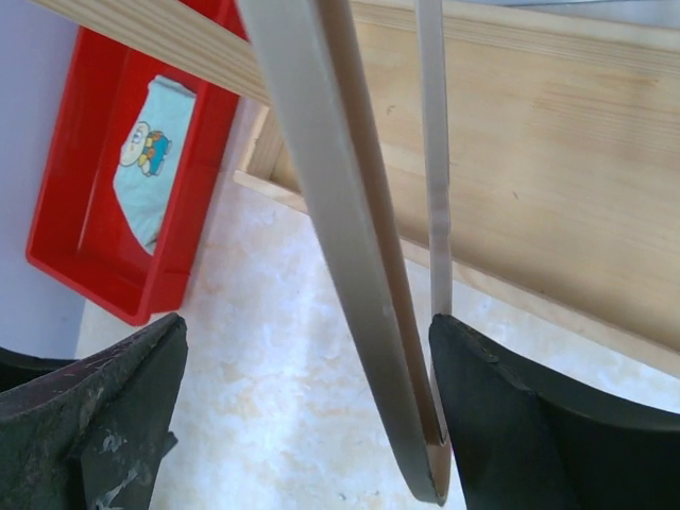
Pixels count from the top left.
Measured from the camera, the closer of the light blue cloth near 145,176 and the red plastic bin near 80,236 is the light blue cloth.
